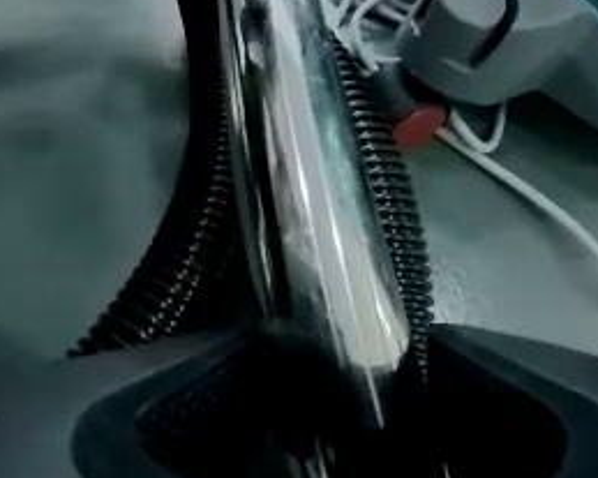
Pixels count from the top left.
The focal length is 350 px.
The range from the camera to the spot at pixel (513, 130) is 20.7 cm.
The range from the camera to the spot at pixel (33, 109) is 17.5 cm.
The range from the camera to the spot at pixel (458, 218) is 18.3 cm.
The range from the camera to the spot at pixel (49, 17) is 19.9 cm.
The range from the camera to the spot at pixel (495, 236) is 18.0 cm.
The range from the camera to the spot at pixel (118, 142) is 17.3 cm.
